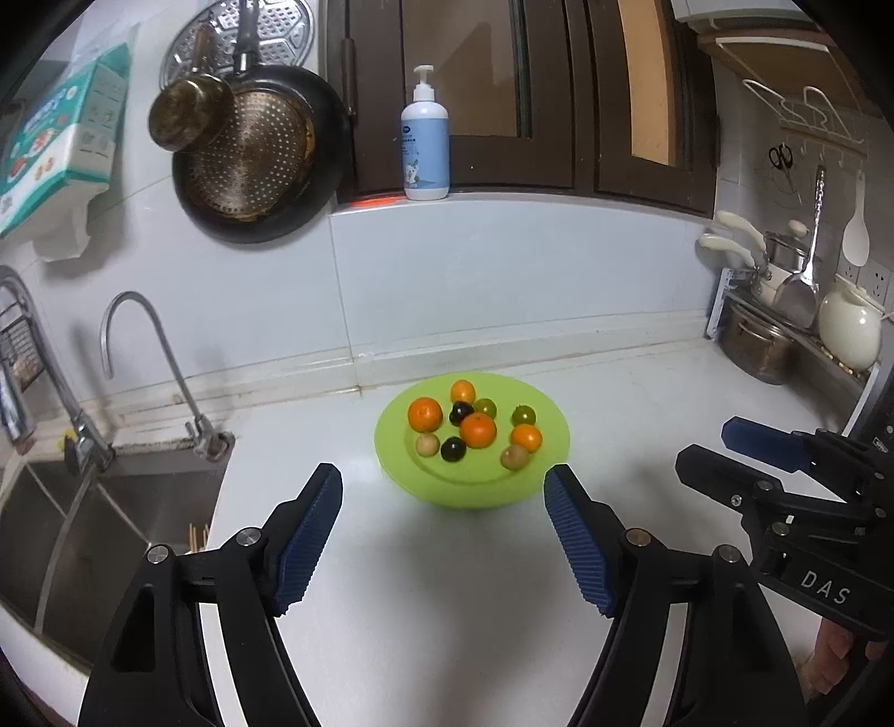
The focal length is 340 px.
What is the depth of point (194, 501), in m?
0.319
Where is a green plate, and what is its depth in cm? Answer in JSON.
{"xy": [476, 480], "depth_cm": 33.4}
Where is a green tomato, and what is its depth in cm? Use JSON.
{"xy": [482, 405], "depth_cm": 40.1}
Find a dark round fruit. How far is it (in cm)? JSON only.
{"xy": [454, 448], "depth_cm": 34.8}
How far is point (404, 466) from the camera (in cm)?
34.1
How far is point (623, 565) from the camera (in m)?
0.067
